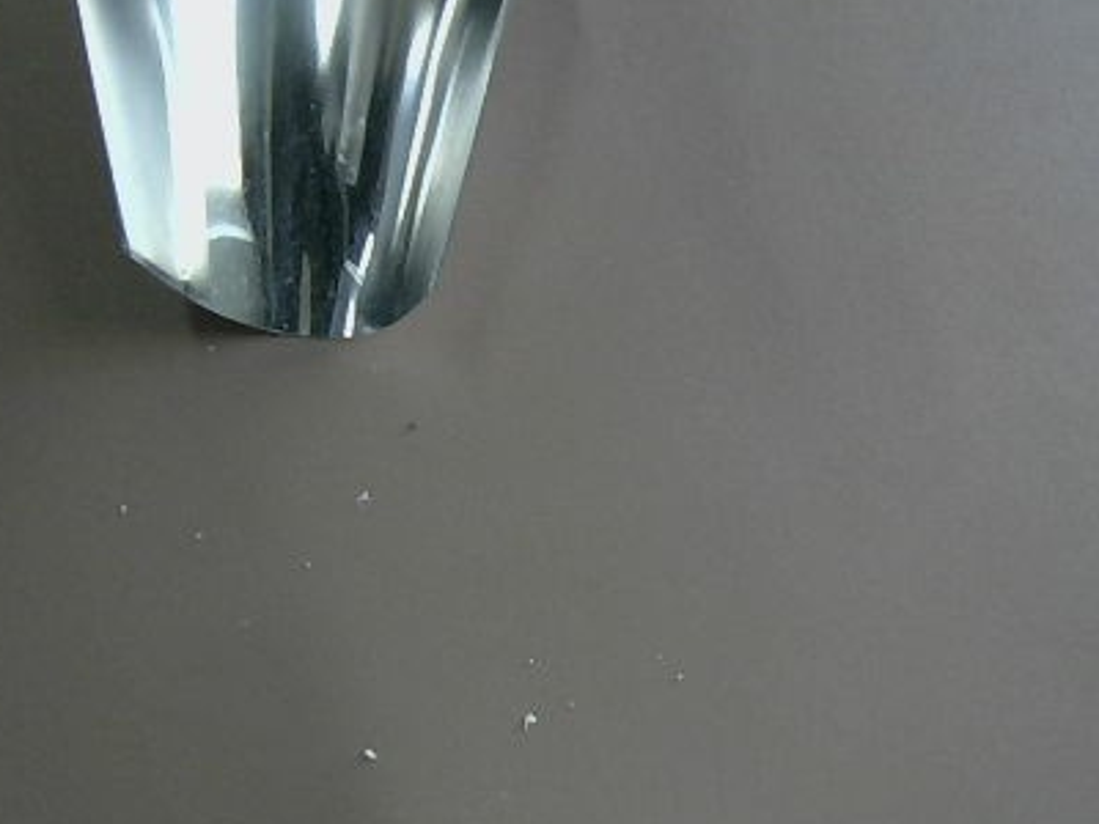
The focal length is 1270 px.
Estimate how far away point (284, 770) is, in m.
0.308
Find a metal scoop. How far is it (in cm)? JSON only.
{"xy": [295, 4], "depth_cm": 27.7}
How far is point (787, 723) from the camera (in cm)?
31.7
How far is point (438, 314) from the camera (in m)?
0.307
